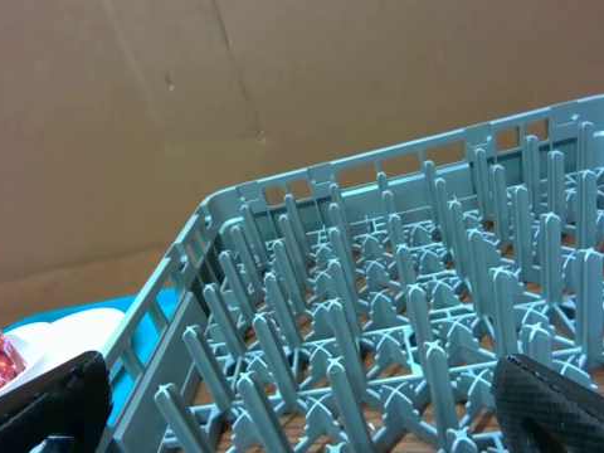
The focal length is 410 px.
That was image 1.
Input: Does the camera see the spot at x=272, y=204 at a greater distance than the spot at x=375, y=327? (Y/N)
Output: Y
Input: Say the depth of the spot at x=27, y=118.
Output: 63 cm
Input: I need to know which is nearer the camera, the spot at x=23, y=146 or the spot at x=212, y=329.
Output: The spot at x=212, y=329
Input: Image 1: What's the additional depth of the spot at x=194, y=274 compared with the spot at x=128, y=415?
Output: 14 cm
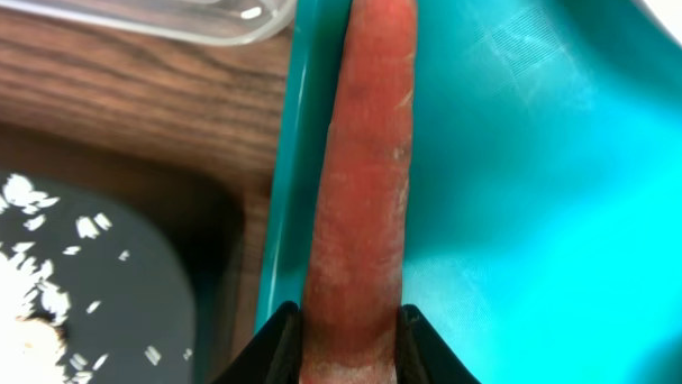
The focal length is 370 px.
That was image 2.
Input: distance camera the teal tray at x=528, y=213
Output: 10 cm
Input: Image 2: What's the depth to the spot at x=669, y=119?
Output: 9 cm
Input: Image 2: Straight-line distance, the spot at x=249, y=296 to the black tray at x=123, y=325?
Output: 5 cm
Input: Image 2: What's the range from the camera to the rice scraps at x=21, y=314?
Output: 14 cm
